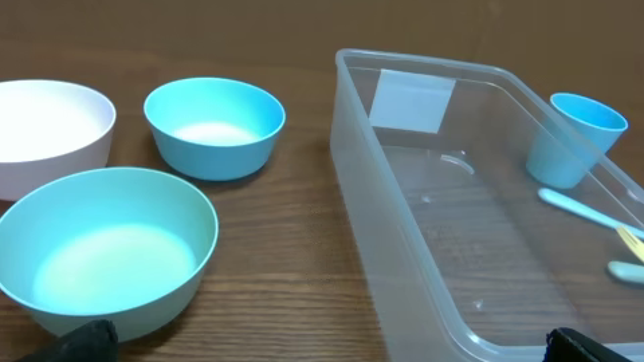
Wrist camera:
<question>If the robot picked up the white bowl at [18, 133], would it need to carry it left or right to reach the blue cup at [561, 161]?</question>
<answer>right</answer>
<question>gripper goes 10 centimetres forward, fingertips past the blue cup at [561, 161]?</question>
<answer>no</answer>
